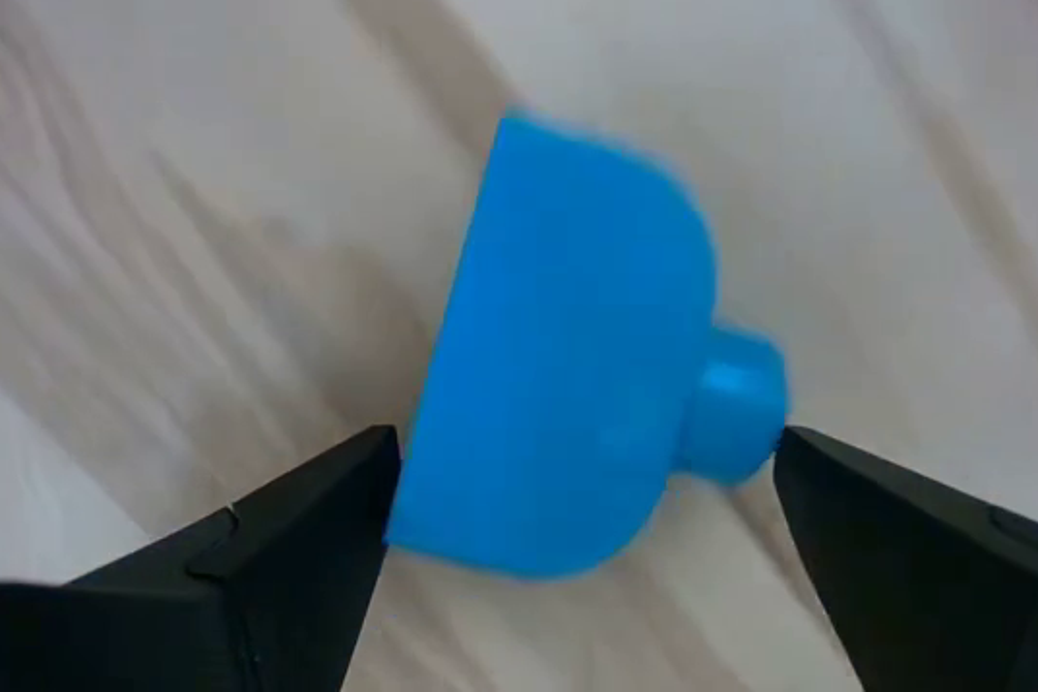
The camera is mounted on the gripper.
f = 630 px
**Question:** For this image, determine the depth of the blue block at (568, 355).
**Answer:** Roughly 8.8 centimetres.

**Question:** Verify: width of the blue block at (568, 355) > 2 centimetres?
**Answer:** Yes.

